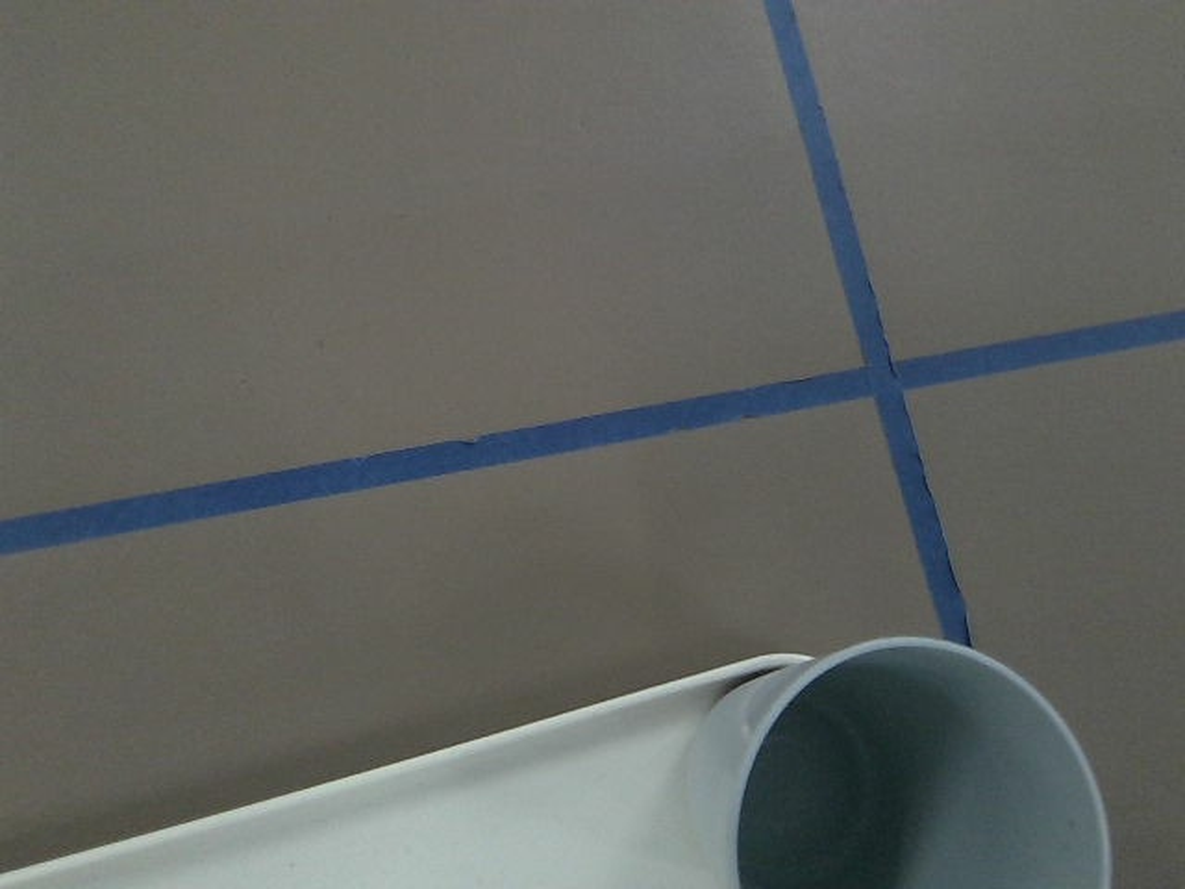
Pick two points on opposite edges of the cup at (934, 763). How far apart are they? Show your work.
True span ≈ 9.9 cm
Endpoints: (689, 763), (1087, 763)
Span in pixels = 1087 - 689 = 398 px
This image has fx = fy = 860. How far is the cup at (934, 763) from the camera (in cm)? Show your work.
Distance = focal length * true span / span in pixels = 860 * 9.9 / 398 = 21.4 cm
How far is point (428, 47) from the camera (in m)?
0.288
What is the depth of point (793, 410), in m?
0.274
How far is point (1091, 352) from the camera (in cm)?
28.9
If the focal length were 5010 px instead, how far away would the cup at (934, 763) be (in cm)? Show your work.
Distance = focal length * true span / span in pixels = 5010 * 9.9 / 398 = 124.6 cm
